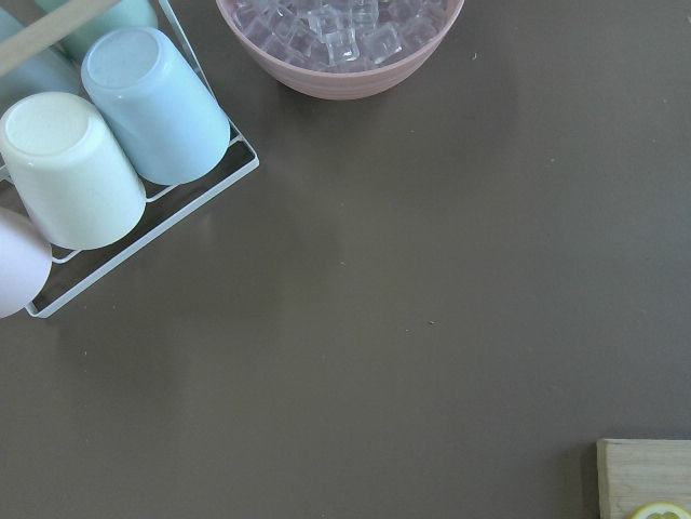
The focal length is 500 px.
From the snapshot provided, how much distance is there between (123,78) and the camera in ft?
0.934

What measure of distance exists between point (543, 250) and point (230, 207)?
274mm

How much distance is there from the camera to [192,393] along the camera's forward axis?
0.406 m

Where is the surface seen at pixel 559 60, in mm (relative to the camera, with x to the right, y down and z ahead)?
(201, -190, 471)

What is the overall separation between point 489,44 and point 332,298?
28.2 centimetres

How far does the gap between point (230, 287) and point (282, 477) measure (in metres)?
0.158

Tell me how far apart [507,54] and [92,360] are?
0.457m

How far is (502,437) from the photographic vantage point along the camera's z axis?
40.2 cm

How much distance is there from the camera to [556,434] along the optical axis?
15.85 inches

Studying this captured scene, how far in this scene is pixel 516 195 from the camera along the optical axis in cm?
44.3

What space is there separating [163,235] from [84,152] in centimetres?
15.3

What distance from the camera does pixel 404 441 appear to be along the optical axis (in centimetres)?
40.0

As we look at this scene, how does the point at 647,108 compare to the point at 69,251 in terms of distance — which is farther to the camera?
the point at 647,108

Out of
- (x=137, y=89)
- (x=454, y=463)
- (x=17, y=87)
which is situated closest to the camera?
(x=137, y=89)

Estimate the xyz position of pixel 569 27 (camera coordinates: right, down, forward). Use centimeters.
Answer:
(21.3, -22.4, 47.8)

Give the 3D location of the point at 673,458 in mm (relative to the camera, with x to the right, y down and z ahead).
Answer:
(248, 149, 379)

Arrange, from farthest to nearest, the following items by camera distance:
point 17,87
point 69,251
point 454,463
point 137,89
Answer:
point 69,251 > point 454,463 > point 17,87 > point 137,89

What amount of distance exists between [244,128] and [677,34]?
0.422 meters

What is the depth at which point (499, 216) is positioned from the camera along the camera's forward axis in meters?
0.439

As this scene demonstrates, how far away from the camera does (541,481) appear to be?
1.296 feet

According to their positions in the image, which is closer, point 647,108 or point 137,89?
point 137,89

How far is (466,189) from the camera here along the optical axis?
1.456 ft
